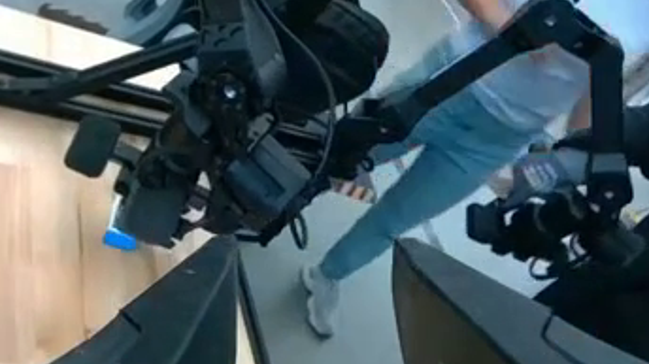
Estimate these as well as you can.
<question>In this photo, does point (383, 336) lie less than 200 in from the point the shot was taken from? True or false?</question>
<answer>True.</answer>
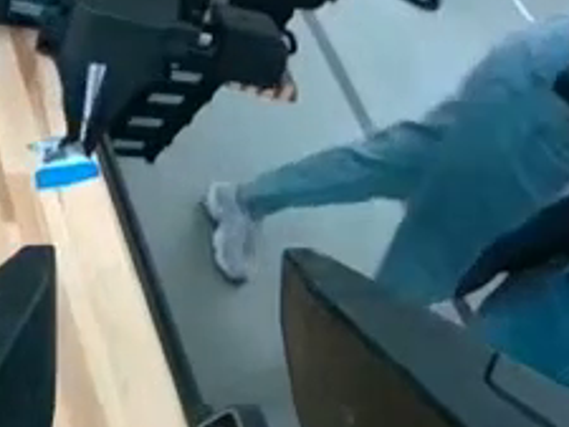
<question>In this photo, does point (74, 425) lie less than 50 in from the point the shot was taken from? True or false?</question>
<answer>True.</answer>
